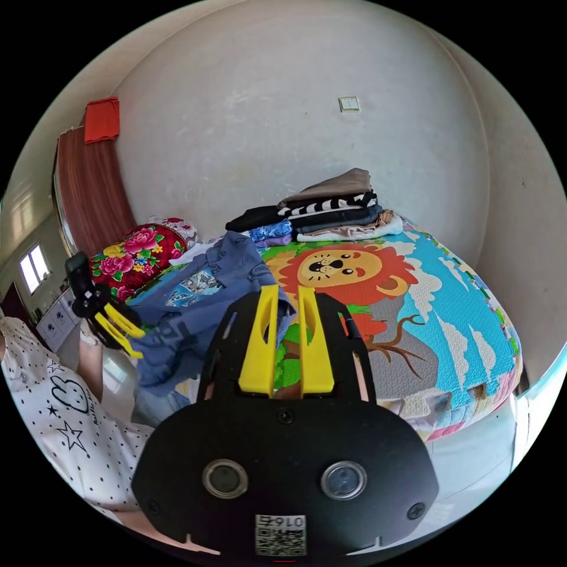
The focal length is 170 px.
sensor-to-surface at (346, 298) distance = 34.4 centimeters
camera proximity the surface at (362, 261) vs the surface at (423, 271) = the surface at (423, 271)
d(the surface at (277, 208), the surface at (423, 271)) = 63.0 centimeters
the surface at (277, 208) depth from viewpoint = 71.5 centimeters
